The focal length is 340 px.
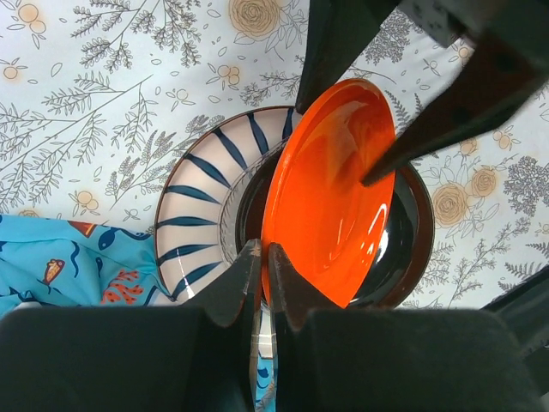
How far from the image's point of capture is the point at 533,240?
1.092 feet

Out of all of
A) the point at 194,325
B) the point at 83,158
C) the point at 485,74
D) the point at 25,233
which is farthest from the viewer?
the point at 83,158

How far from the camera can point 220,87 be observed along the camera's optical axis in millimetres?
259

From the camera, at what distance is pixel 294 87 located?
0.269 meters

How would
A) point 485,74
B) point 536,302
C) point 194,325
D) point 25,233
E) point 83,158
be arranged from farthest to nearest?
point 536,302, point 83,158, point 25,233, point 485,74, point 194,325

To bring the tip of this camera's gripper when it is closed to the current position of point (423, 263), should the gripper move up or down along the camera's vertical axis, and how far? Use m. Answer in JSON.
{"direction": "down", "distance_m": 0.024}

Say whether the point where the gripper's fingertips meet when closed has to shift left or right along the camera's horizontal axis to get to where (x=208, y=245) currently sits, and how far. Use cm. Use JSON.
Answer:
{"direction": "left", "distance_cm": 4.5}

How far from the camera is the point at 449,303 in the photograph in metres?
0.323

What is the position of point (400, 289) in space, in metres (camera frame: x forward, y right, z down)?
(0.257, 0.102, 0.062)

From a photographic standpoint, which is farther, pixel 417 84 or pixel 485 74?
pixel 417 84

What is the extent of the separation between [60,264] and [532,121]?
41.7 cm

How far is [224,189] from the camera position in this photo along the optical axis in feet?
0.856

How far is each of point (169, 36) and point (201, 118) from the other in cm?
6.3

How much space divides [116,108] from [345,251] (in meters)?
0.194

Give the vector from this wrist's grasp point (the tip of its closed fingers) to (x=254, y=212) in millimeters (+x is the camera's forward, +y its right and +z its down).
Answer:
(94, -8, -16)

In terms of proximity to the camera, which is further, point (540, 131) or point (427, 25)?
point (540, 131)

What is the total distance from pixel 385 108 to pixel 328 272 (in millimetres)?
107

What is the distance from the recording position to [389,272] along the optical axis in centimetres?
25.6

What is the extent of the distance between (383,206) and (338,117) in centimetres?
7.5

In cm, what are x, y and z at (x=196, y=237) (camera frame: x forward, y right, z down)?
(26.2, -5.5, 2.2)

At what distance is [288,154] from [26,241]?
194 mm

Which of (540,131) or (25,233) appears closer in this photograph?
(25,233)

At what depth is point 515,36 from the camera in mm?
91

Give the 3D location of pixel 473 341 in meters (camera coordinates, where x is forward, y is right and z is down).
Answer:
(0.032, 0.020, 0.013)

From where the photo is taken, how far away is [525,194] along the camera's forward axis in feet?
1.063

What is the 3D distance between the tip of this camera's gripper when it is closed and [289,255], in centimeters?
3.0

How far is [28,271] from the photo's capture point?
222 millimetres
